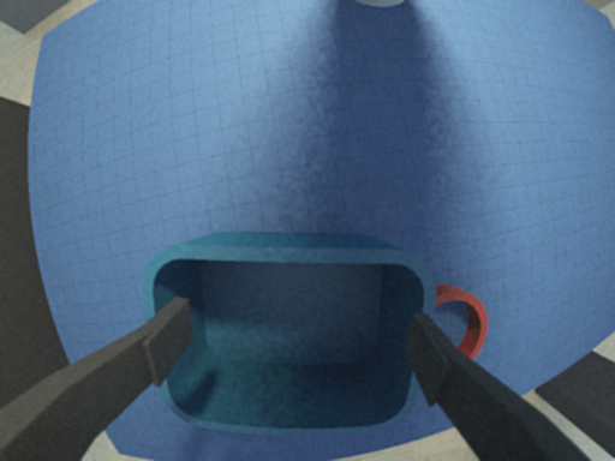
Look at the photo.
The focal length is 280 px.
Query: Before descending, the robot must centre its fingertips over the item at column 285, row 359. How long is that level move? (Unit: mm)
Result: 35 millimetres
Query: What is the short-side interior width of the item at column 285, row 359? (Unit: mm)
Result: 111 millimetres
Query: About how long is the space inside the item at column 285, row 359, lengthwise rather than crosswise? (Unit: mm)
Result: 153 millimetres
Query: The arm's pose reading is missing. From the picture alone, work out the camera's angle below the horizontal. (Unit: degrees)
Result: 85°
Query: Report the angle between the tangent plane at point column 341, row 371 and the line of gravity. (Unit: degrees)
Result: 0°
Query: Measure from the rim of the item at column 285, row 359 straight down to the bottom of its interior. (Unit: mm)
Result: 86 millimetres
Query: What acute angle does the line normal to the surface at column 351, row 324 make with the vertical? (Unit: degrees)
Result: 0°
